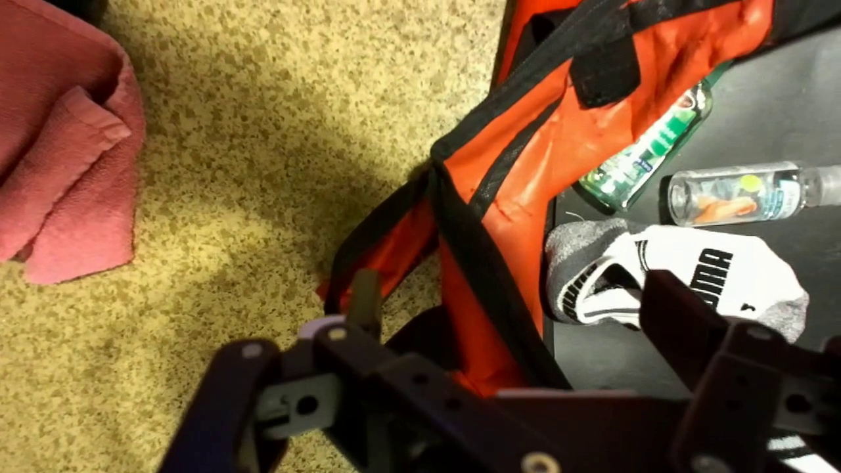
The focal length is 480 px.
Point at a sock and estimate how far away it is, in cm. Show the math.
Location: (682, 252)
Endpoints: (549, 267), (803, 288)
Apparent size = sqrt((803 - 549)**2 + (288 - 267)**2) = 255 px
Real size ~ 16.4 cm
Distance = focal length * real size / apparent size = 480 * 16.4 / 255 = 30.9 cm
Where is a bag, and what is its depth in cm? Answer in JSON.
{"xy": [571, 157], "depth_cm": 28.8}
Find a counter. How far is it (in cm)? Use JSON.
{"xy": [262, 164], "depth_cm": 33.7}
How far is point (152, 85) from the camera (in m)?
0.335
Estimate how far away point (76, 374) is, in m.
0.362
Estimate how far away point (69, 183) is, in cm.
31.3
